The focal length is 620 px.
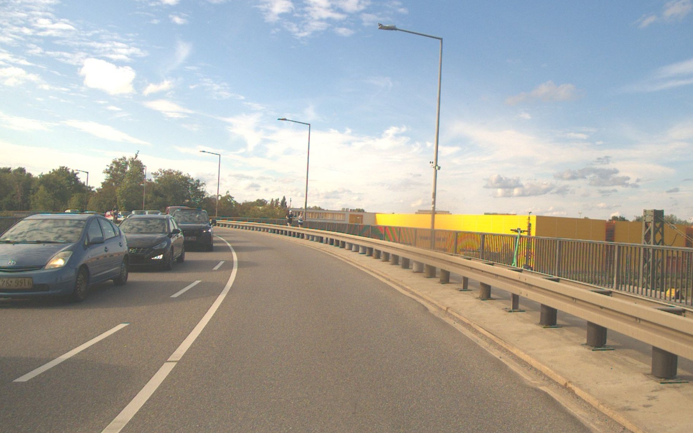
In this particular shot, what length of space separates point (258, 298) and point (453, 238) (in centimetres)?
1167

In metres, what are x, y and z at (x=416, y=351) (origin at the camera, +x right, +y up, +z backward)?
(0.79, -1.45, -6.96)

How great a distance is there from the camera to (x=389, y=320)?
908cm

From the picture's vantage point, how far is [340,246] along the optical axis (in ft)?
91.9

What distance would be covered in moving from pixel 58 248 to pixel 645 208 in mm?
13986

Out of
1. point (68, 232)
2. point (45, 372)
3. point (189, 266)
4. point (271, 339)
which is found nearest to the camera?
point (45, 372)

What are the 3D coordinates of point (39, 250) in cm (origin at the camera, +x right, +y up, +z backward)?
(-495, -53, -1004)

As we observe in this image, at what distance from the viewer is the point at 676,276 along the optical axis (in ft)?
32.2

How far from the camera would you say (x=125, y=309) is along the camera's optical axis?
10074 millimetres

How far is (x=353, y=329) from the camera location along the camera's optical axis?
8368mm

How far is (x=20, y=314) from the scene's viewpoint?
9.81 meters

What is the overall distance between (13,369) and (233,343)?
7.52ft

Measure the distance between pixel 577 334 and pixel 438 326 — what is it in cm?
190

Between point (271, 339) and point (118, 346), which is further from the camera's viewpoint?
point (271, 339)

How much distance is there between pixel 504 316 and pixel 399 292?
143 inches

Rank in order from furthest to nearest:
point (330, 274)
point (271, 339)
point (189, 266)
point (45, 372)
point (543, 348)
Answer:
1. point (189, 266)
2. point (330, 274)
3. point (271, 339)
4. point (543, 348)
5. point (45, 372)

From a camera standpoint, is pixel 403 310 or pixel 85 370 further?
pixel 403 310

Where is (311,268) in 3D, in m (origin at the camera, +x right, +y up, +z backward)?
(-1.02, -1.44, -17.94)

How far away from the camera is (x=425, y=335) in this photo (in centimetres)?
794

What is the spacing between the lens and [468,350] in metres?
7.00

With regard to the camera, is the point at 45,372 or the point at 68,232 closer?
the point at 45,372

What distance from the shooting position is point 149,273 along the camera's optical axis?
16184 millimetres

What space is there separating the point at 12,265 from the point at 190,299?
115 inches
